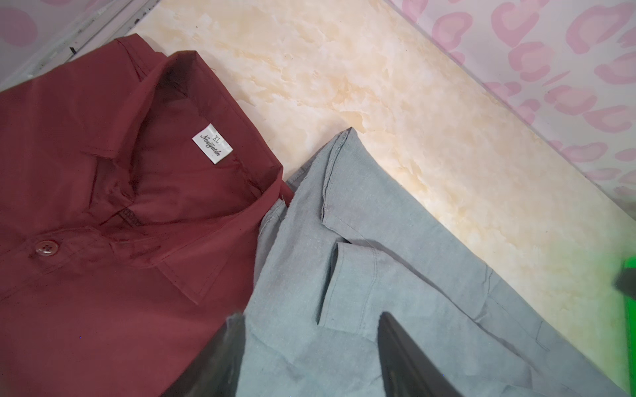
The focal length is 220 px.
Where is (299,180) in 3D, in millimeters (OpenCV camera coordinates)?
(-13, -20, 265)

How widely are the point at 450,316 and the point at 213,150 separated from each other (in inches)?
13.50

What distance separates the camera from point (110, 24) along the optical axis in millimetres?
262

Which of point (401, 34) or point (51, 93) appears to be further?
point (401, 34)

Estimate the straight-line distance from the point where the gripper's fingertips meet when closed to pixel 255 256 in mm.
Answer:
142

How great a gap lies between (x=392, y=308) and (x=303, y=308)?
0.387 ft

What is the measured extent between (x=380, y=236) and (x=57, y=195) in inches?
12.22

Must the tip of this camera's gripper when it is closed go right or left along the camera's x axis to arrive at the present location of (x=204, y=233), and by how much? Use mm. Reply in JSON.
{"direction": "left", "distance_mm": 86}

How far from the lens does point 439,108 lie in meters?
0.36

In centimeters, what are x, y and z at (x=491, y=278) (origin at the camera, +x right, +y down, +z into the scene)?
(26.7, 11.0, 32.5)

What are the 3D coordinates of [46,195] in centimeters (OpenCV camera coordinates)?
(-20.2, -0.2, 17.1)

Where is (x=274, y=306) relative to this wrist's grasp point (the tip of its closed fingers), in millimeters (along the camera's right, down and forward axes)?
(-30, 37, 99)

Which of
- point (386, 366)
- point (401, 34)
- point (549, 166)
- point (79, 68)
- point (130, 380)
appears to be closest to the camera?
point (386, 366)

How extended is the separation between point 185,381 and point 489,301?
15.81 inches

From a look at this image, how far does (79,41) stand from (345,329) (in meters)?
0.44

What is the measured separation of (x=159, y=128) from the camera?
20.9 cm

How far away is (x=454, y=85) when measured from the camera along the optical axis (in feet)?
1.27

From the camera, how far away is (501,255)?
0.35 metres

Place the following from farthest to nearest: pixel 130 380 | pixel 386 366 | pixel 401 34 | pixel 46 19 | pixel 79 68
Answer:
1. pixel 401 34
2. pixel 46 19
3. pixel 79 68
4. pixel 130 380
5. pixel 386 366

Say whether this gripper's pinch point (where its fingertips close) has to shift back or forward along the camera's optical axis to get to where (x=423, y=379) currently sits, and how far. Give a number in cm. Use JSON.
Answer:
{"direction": "back", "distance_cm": 3.4}

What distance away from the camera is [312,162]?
26.3 centimetres

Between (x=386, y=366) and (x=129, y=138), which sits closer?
(x=386, y=366)

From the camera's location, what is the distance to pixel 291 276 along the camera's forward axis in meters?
0.21

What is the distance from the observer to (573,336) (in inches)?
14.56

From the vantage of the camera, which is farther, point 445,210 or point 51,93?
point 445,210

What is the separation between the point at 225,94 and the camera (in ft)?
0.69

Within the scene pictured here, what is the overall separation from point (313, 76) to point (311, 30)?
0.07 m
